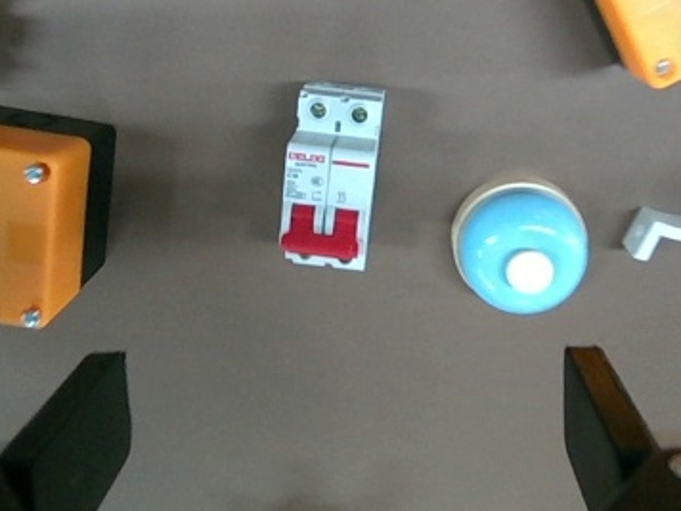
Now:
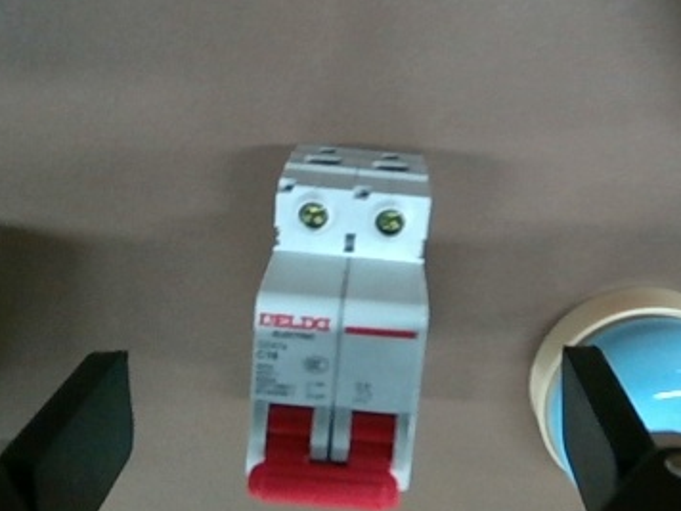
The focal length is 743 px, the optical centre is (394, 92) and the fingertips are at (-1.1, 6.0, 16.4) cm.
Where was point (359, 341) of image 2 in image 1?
[340, 169]
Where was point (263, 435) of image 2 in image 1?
[289, 219]
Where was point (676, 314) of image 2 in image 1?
[537, 188]
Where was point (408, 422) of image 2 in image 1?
[365, 215]
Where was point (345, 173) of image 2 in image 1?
[337, 90]
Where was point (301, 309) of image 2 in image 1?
[310, 151]
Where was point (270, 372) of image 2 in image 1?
[293, 185]
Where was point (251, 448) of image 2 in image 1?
[283, 224]
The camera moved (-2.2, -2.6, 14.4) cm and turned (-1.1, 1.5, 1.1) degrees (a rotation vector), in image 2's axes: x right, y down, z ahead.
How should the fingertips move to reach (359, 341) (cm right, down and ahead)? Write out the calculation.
Match in image 1: (340, 169)
Lens distortion: small
Corrected for the turn = (340, 169) rotated by (1.1, -1.5, -1.1) degrees = (322, 156)
Disparity in y = 156 - 341 = -185 px
Pixels from centre = 156 - 92 = 64 px
Depth = (focal length · move down - pixels from centre · move ahead) / disparity = (743 · (-2.6) - 64 · 14.4) / (-185) = (-1931.8 - 921.6) / (-185) = -2853.4 / (-185) = 15.4 cm
Right of the camera = (x - centre x) · depth / focal length = (359 - 394) · 15.4 / 743 = -0.7 cm
Down from the camera = (y - centre y) · depth / focal length = (341 - 92) · 15.4 / 743 = 5.2 cm
From the fingertips = (right, down, depth) - fingertips = (-0.7, 5.2, 15.4) - (-1.1, 6.0, 16.4) = (0.4, -0.8, -1.0) cm
If I closed now, would that point be between the fingertips? yes
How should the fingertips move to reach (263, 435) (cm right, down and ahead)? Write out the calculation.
Match in image 1: (289, 219)
Lens distortion: small
Corrected for the turn = (289, 219) rotated by (1.1, -1.5, -1.1) degrees = (272, 207)
Disparity in y = 207 - 435 = -228 px
Pixels from centre = 207 - 92 = 115 px
Depth = (focal length · move down - pixels from centre · move ahead) / disparity = (743 · (-2.6) - 115 · 14.4) / (-228) = (-1931.8 - 1656) / (-228) = -3587.8 / (-228) = 15.7 cm
Right of the camera = (x - centre x) · depth / focal length = (263 - 394) · 15.7 / 743 = -2.8 cm
Down from the camera = (y - centre y) · depth / focal length = (435 - 92) · 15.7 / 743 = 7.2 cm
From the fingertips = (right, down, depth) - fingertips = (-2.8, 7.2, 15.7) - (-1.1, 6.0, 16.4) = (-1.7, 1.2, -0.7) cm
If I closed now, would that point be between the fingertips? maybe
